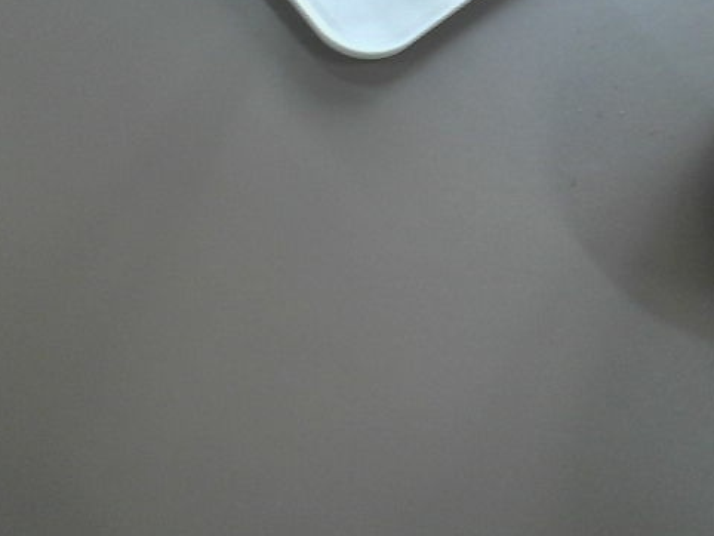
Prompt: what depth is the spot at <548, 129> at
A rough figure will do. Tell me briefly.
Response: Depth: 343 mm.

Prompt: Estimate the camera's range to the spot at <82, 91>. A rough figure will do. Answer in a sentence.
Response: It's about 322 mm away.

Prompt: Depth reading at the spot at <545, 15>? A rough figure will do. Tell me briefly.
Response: 350 mm or so.

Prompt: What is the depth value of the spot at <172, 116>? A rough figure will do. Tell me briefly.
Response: 325 mm.

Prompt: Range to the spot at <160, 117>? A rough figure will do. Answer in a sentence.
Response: It's about 324 mm away.

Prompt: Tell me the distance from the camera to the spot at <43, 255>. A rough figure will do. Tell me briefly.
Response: Roughly 312 mm from the viewpoint.

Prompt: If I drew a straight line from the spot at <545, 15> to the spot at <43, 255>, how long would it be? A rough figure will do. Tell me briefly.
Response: Best guess: 272 mm.

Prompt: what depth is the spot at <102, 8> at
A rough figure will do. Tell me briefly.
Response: Looks like 327 mm.

